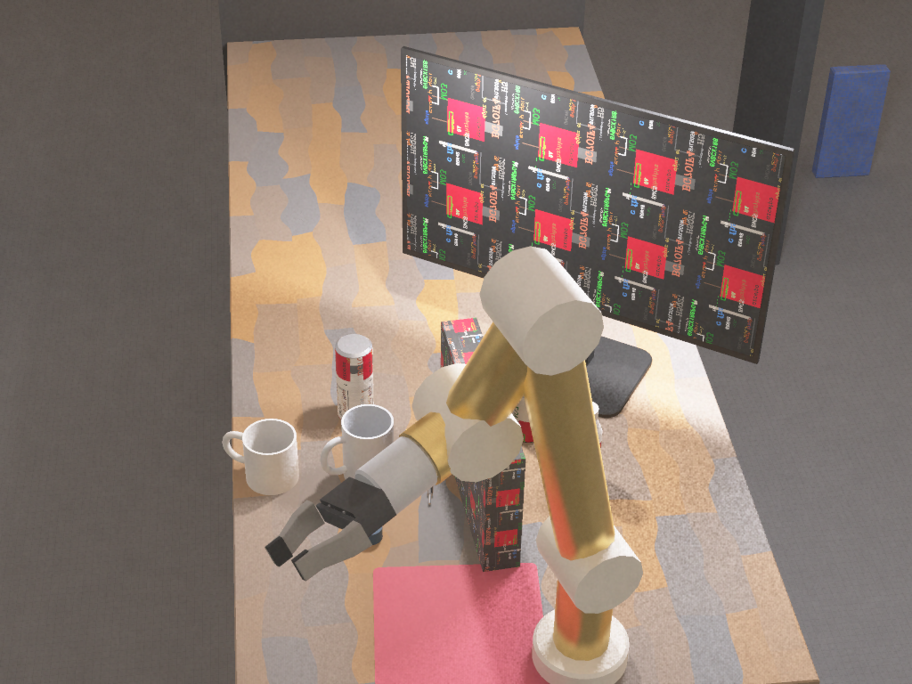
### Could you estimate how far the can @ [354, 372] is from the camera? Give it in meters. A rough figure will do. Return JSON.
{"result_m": 2.3}

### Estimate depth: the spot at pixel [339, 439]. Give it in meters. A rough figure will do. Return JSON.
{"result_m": 2.2}

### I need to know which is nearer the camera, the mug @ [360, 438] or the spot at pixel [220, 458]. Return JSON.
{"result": "mug @ [360, 438]"}

